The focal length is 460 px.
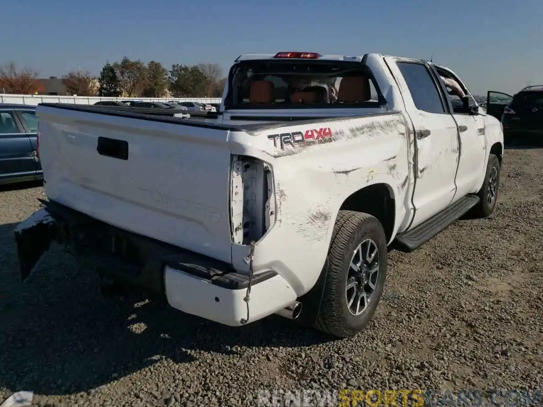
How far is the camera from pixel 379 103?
150 inches

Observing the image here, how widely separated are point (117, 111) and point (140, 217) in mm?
865

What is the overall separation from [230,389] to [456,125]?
3.32 m

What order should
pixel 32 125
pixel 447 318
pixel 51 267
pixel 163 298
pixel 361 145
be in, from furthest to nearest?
pixel 32 125, pixel 51 267, pixel 447 318, pixel 361 145, pixel 163 298

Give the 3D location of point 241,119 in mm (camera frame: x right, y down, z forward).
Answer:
(-287, -819, 4461)

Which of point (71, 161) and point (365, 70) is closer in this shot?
point (71, 161)

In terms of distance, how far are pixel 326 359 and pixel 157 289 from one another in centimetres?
120

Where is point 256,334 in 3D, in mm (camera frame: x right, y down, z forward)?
(-110, 929, 3261)

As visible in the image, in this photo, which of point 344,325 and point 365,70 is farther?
point 365,70

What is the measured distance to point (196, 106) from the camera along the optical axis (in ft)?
83.4

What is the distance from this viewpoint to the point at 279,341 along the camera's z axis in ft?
10.4

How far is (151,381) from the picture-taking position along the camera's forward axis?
2.71 m

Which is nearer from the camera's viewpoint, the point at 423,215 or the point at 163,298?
the point at 163,298

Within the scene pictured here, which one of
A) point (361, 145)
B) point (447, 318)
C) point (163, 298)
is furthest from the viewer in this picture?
point (447, 318)

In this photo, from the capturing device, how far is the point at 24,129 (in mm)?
8053

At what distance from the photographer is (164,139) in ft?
8.10

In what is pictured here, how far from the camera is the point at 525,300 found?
12.5ft

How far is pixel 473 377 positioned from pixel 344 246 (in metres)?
1.09

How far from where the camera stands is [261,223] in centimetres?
234

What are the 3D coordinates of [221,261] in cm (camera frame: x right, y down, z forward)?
(-26, 30, 237)

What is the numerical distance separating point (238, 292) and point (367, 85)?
258 cm

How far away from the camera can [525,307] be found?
367 cm

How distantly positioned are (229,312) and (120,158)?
1178 millimetres
